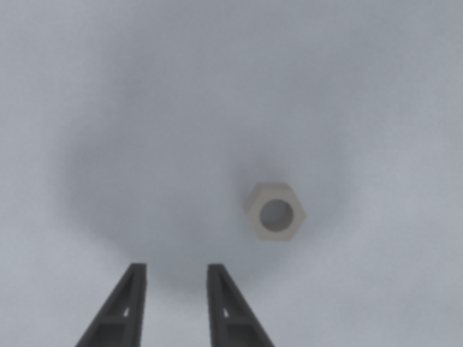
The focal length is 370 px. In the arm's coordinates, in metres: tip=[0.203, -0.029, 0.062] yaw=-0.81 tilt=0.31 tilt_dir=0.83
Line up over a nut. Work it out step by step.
Nut: at (279, 226)
Where the gripper would land: (177, 261)
Offset right in the picture ≈ 0.031 m
Offset up in the picture ≈ 0.014 m
Picture right, in the arm's axes = (cos(yaw), sin(yaw)) = (cos(-0.81), sin(-0.81)) = (0.689, -0.724)
Picture up, in the arm's axes = (-sin(yaw), cos(yaw)) = (0.724, 0.689)
Move = offset right × picture right + offset up × picture up = 0.031 × (0.689, -0.724) + 0.014 × (0.724, 0.689) = (0.031, -0.013) m
New position = tip + move = (0.203, -0.029) + (0.031, -0.013) = (0.234, -0.042) m
Distance to move = √(0.031² + (-0.013)²) = 0.034 m
Lined up to begin with (within 0.02 m)? 0.034 ≥ 0.02, so no
